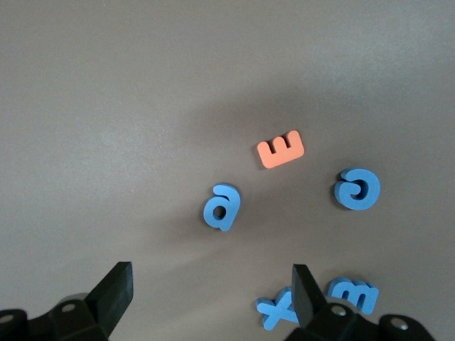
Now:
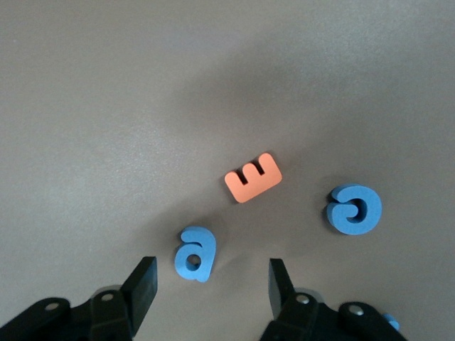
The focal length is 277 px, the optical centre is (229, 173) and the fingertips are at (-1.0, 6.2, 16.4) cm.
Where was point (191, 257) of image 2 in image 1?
[218, 208]
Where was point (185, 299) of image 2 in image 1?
[207, 244]
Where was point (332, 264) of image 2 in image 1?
[332, 233]
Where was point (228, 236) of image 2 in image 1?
[251, 196]
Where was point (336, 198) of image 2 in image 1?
[344, 177]
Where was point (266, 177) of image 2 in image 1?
[292, 150]
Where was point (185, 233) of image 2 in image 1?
[216, 187]
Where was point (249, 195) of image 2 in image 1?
[275, 162]
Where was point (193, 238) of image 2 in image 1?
[223, 192]
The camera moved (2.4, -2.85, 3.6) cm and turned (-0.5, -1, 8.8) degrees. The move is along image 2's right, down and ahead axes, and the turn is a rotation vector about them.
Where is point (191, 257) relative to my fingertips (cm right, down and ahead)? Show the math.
Match in image 1: (218, 208)
Lens distortion: small
Without the rotation = (218, 208) rotated by (0.5, 1, -8.8) degrees = (228, 206)
Disparity in y = 206 - 257 = -51 px
Pixels from centre = 206 - 173 = 33 px
Depth = (focal length × move down - pixels from centre × move ahead) / disparity = (277 × (-2.85) - 33 × 3.6) / (-51) = (-789.45 - 118.8) / (-51) = -908.25 / (-51) = 17.8 cm
Right of the camera = (x - centre x) × depth / focal length = (191 - 229) × 17.8 / 277 = -2.4 cm
Down from the camera = (y - centre y) × depth / focal length = (257 - 173) × 17.8 / 277 = 5.4 cm
Offset = (right, down, depth) - fingertips = (-2.4, 5.4, 17.8) - (-1.0, 6.2, 16.4) = (-1.4, -0.8, 1.4) cm
Between the fingers? maybe
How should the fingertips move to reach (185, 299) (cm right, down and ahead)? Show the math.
Match in image 1: (207, 244)
Lens distortion: small
Without the rotation = (207, 244) rotated by (0.5, 1, -8.8) degrees = (223, 244)
Disparity in y = 244 - 299 = -55 px
Pixels from centre = 244 - 173 = 71 px
Depth = (focal length × move down - pixels from centre × move ahead) / disparity = (277 × (-2.85) - 71 × 3.6) / (-55) = (-789.45 - 255.6) / (-55) = -1045.05 / (-55) = 19.0 cm
Right of the camera = (x - centre x) × depth / focal length = (185 - 229) × 19.0 / 277 = -3.0 cm
Down from the camera = (y - centre y) × depth / focal length = (299 - 173) × 19.0 / 277 = 8.6 cm
Offset = (right, down, depth) - fingertips = (-3.0, 8.6, 19.0) - (-1.0, 6.2, 16.4) = (-2.0, 2.4, 2.6) cm
Between the fingers? no
